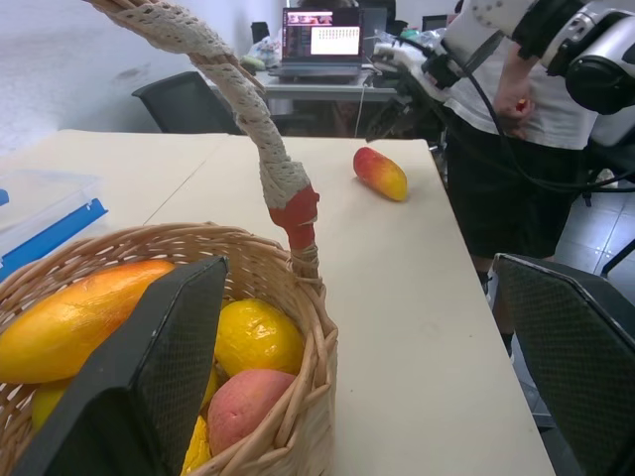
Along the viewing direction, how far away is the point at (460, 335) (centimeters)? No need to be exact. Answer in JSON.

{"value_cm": 33}

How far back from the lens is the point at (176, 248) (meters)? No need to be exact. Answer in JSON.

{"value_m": 0.28}

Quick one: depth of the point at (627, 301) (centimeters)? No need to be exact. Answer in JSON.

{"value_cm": 7}

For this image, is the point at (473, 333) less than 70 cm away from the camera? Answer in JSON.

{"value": true}

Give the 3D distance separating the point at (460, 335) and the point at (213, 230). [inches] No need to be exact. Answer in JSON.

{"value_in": 9}

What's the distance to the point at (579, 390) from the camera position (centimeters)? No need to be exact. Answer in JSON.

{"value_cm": 7}

